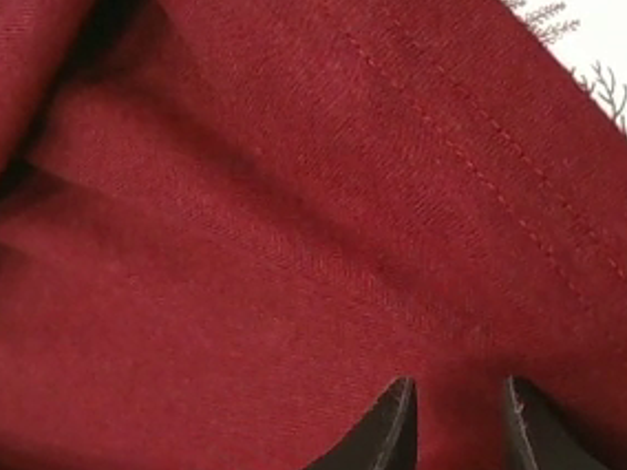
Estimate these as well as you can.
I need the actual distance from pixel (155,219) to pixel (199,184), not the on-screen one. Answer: The distance is about 2.1 cm.
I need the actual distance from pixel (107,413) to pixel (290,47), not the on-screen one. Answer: The distance is about 10.8 cm.
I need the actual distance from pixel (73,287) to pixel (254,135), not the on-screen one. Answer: The distance is about 7.0 cm.
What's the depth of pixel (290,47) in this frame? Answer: 14.9 cm.
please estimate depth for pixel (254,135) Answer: Approximately 16.2 cm.
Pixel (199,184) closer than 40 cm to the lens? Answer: yes
